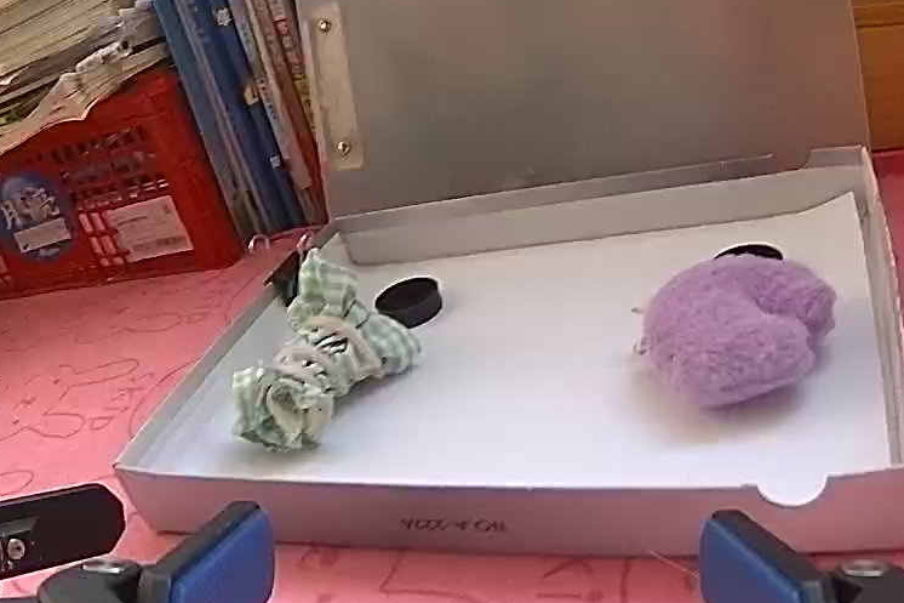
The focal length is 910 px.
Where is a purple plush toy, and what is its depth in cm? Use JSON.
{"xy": [737, 326], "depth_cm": 31.0}
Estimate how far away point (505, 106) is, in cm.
48.7
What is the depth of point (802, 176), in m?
0.42
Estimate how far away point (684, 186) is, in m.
0.44
